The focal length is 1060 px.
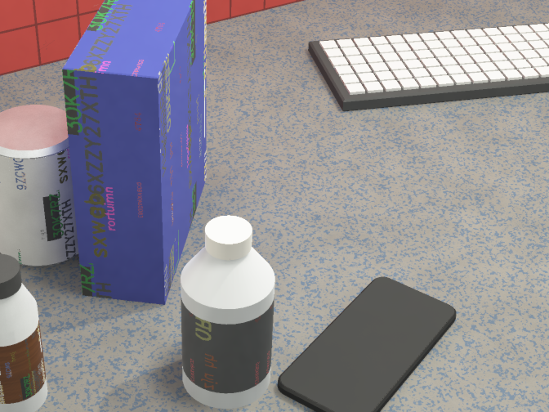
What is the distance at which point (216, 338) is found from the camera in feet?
2.263

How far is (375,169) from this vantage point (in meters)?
0.974

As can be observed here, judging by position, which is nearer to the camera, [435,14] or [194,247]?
[194,247]

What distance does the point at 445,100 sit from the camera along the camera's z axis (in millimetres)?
1076

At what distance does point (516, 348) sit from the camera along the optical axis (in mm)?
786

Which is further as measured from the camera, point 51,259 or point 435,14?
point 435,14

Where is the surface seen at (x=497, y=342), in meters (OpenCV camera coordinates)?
(0.167, 0.102, 0.791)

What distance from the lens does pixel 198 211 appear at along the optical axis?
911 millimetres

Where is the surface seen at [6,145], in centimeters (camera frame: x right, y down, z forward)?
(-19.7, -4.5, 78.3)

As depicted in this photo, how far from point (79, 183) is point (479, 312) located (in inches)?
12.55

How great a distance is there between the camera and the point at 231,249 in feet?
2.188

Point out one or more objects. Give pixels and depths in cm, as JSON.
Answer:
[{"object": "keyboard", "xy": [456, 65], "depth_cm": 110.7}, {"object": "bottle", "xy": [227, 317], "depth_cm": 67.8}, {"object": "phone", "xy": [368, 349], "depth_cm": 76.8}, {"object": "can", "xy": [31, 185], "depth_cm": 79.2}]

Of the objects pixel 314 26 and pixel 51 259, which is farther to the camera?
pixel 314 26

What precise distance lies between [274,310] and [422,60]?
41.3 centimetres

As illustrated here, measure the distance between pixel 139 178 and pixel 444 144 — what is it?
0.374 m

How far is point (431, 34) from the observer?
1.164 m

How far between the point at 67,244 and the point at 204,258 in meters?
0.195

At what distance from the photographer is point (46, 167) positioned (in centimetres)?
78.7
